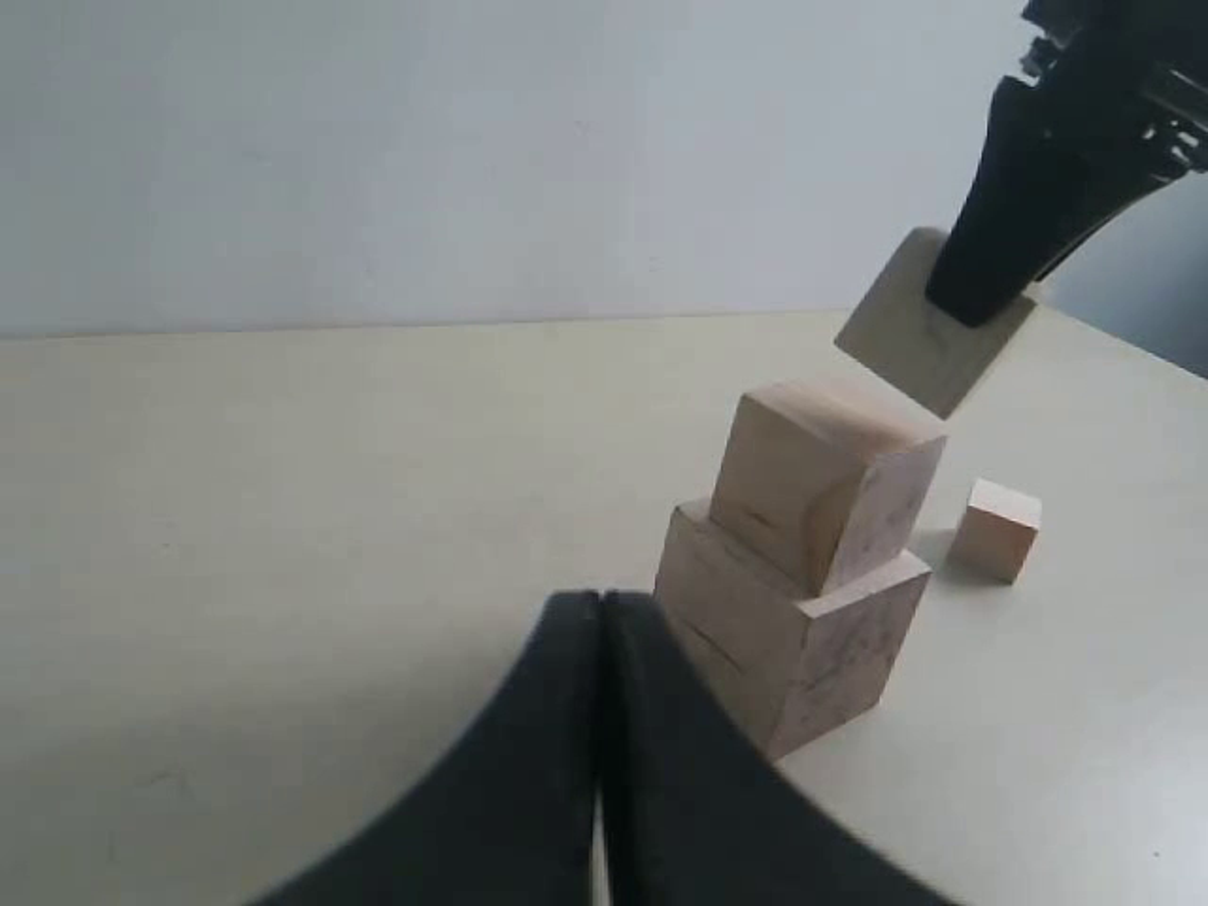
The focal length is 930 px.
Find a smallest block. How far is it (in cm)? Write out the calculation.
Pixel: (1001, 527)
Opposite edges: (982, 571), (1012, 491)
Apparent size = √((1012 − 982)² + (571 − 491)²) = 85 px
Physical size ≈ 5.0 cm
Depth = focal length × physical size ÷ apparent size = 930 × 5.0 ÷ 85 = 54.7 cm
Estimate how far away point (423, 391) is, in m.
0.643
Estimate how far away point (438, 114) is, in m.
0.677
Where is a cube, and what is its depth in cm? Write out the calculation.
Pixel: (827, 470)
Opposite edges: (727, 449), (914, 521)
Apparent size = √((914 − 727)² + (521 − 449)²) = 200 px
Physical size ≈ 8.2 cm
Depth = focal length × physical size ÷ apparent size = 930 × 8.2 ÷ 200 = 38.1 cm
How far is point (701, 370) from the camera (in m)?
0.753
